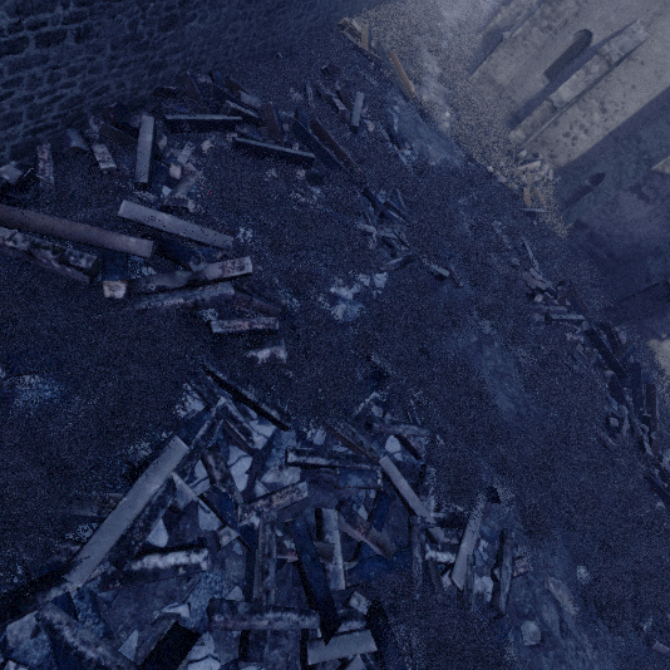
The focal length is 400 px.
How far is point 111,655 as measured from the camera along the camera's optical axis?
330 cm

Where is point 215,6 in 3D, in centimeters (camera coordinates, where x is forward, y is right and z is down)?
(586, -185, -507)

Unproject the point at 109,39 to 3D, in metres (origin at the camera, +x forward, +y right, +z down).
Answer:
(4.50, -2.68, -3.52)

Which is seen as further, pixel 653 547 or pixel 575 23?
pixel 575 23

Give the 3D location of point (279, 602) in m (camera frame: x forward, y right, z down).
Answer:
(4.31, -0.59, 2.77)

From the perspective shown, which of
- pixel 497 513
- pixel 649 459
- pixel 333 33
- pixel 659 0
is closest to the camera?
pixel 497 513

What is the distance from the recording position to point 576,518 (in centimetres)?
714

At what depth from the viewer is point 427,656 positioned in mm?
4723

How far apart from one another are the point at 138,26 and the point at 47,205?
2540 mm

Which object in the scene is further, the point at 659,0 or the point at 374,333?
the point at 659,0

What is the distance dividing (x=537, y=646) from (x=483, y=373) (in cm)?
419

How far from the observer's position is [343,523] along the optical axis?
4965 mm

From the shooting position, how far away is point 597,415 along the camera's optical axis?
29.3 feet

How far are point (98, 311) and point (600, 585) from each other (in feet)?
27.3

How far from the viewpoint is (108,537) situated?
3.60 m

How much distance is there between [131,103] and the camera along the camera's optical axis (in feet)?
18.7

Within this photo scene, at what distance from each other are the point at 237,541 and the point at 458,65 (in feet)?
63.8

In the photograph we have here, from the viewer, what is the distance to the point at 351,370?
593 centimetres

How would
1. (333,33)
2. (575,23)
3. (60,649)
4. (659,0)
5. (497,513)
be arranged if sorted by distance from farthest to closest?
(575,23) → (659,0) → (333,33) → (497,513) → (60,649)

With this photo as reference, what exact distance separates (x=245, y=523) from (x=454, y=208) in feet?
28.4

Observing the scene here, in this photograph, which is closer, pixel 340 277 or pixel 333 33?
pixel 340 277

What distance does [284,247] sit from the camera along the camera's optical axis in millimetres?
6202

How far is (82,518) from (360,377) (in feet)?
12.0
